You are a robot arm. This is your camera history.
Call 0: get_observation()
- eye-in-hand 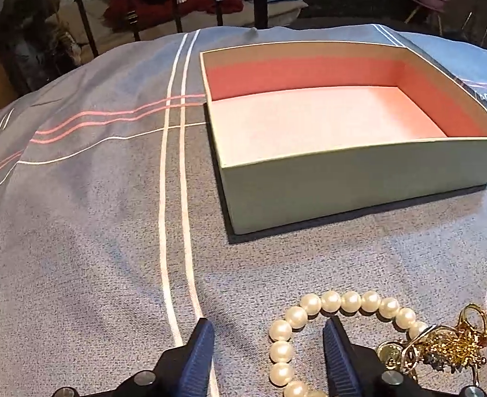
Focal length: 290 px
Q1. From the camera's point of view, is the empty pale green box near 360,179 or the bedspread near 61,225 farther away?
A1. the bedspread

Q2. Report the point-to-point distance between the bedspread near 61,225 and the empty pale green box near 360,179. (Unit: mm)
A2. 179 mm

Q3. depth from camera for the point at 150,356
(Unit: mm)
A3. 105 mm

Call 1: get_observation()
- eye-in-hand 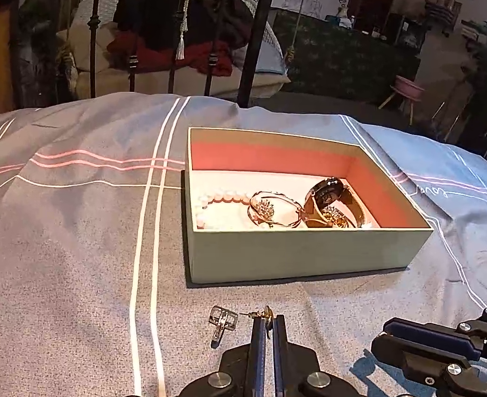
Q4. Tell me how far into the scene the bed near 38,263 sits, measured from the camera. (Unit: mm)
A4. 166 mm

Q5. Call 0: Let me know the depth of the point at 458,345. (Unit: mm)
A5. 92 mm

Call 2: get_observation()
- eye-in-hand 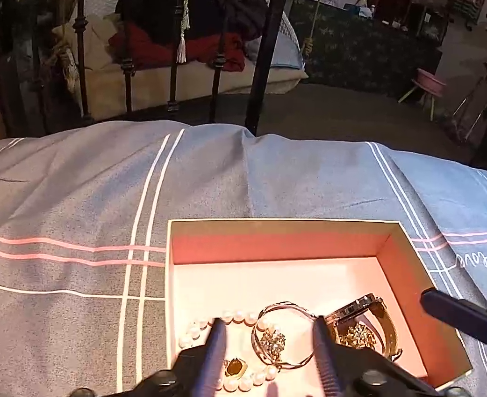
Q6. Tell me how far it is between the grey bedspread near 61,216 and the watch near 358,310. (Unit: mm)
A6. 254 mm

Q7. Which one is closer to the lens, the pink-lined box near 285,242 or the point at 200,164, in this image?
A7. the pink-lined box near 285,242

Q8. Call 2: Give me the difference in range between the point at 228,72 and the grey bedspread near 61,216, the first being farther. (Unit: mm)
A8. 924 mm

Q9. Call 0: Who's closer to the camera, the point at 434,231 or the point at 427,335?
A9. the point at 427,335

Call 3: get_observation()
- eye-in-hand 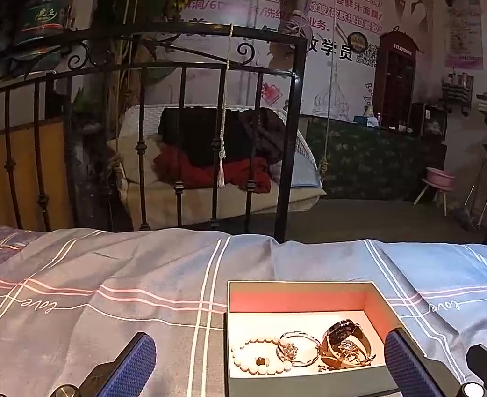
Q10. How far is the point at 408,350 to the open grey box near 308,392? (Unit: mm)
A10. 174 mm

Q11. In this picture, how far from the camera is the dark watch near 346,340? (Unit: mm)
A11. 299 mm

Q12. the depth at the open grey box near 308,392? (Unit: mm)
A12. 207 mm

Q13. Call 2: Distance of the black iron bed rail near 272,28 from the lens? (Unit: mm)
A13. 643 mm

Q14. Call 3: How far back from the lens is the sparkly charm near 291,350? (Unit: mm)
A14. 282 mm

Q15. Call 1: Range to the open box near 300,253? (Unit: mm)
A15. 186 mm

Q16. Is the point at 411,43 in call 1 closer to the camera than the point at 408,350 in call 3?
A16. no

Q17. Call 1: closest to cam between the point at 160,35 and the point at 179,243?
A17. the point at 179,243

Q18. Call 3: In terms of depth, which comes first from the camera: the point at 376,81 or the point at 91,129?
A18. the point at 91,129

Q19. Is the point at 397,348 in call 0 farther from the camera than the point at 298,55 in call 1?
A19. no

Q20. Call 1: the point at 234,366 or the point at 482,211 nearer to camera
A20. the point at 234,366

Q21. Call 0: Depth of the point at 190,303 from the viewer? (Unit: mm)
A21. 122 mm

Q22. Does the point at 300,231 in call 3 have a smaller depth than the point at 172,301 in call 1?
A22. no

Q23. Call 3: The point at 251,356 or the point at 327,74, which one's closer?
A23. the point at 251,356

